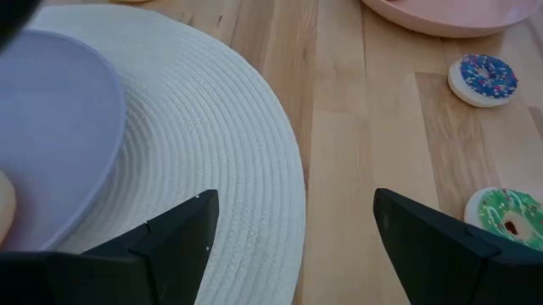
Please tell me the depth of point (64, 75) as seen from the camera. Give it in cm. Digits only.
20.3
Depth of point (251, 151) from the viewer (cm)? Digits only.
18.7
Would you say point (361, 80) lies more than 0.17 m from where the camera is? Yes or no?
Yes
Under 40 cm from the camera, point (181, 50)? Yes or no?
Yes
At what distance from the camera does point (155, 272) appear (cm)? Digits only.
6.2
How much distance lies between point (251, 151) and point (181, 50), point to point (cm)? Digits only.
11.6
